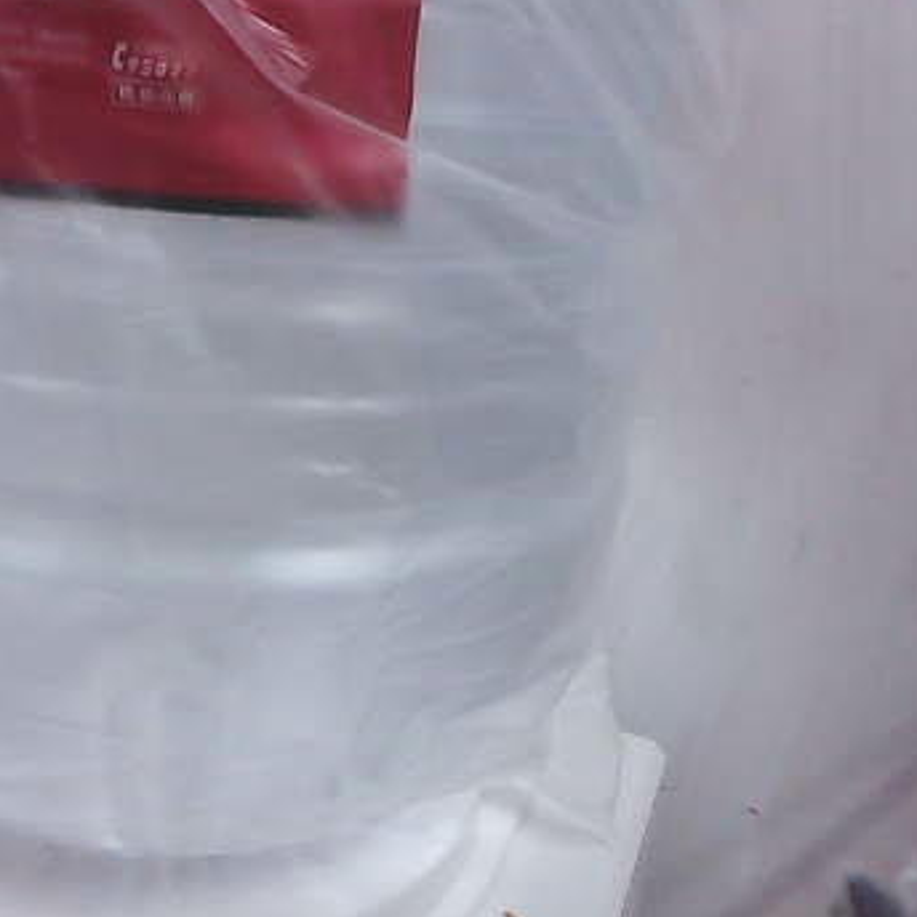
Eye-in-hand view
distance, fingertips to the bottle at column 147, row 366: 6.2 inches
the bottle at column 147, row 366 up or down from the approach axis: down
